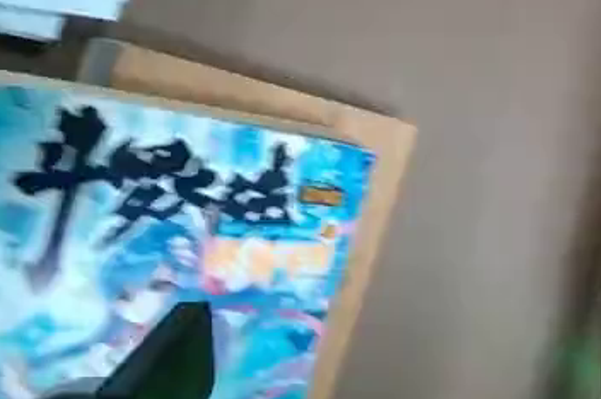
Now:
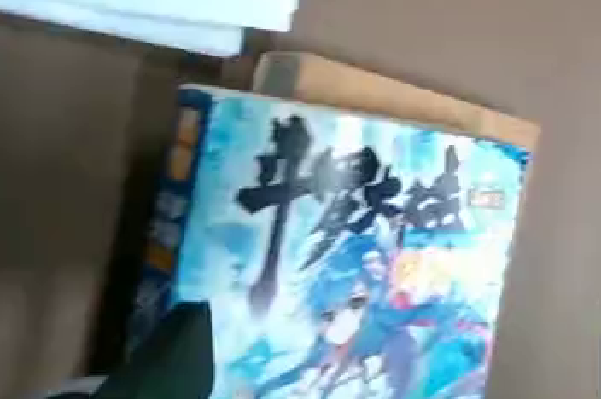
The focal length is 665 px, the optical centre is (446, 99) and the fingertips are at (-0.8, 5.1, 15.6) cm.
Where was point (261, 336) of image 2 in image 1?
[40, 311]
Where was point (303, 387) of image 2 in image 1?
[90, 361]
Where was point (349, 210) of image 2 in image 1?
[152, 198]
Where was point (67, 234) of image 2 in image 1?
out of view
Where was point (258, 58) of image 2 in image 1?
[84, 44]
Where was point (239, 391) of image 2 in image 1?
[11, 361]
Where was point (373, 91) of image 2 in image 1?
[208, 84]
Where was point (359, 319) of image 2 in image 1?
[162, 301]
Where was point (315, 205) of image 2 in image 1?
[110, 191]
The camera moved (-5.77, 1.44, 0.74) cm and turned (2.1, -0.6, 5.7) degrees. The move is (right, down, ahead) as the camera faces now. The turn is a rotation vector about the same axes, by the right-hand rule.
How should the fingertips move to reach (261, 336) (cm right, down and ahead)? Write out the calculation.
Match in image 1: (40, 311)
Lens distortion: small
Corrected for the turn = (40, 311) rotated by (-2.1, 0.6, -5.7) degrees = (68, 376)
Disparity in x = 68 - 261 = -193 px
Pixels from centre = 68 - 446 = -378 px
Depth = (focal length * move right - pixels from centre * move ahead) / disparity = (665 * (-5.77) - (-378) * 0.74) / (-193) = (-3837.05 - (-279.72)) / (-193) = -3557.33 / (-193) = 18.4 cm
Right of the camera = (x - centre x) * depth / focal length = (261 - 446) * 18.4 / 665 = -5.1 cm
Down from the camera = (y - centre y) * depth / focal length = (336 - 99) * 18.4 / 665 = 6.6 cm
Offset = (right, down, depth) - fingertips = (-5.1, 6.6, 18.4) - (-0.8, 5.1, 15.6) = (-4.3, 1.5, 2.8) cm
Between the fingers? no
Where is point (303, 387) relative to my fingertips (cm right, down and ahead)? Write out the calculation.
Match in image 1: (90, 361)
Lens distortion: small
Corrected for the turn = (90, 361) rotated by (-2.1, 0.6, -5.7) degrees = (122, 422)
Disparity in x = 122 - 303 = -181 px
Pixels from centre = 122 - 446 = -324 px
Depth = (focal length * move right - pixels from centre * move ahead) / disparity = (665 * (-5.77) - (-324) * 0.74) / (-181) = (-3837.05 - (-239.76)) / (-181) = -3597.29 / (-181) = 19.9 cm
Right of the camera = (x - centre x) * depth / focal length = (303 - 446) * 19.9 / 665 = -4.3 cm
Down from the camera = (y - centre y) * depth / focal length = (387 - 99) * 19.9 / 665 = 8.6 cm
Offset = (right, down, depth) - fingertips = (-4.3, 8.6, 19.9) - (-0.8, 5.1, 15.6) = (-3.5, 3.5, 4.3) cm
Between the fingers? no
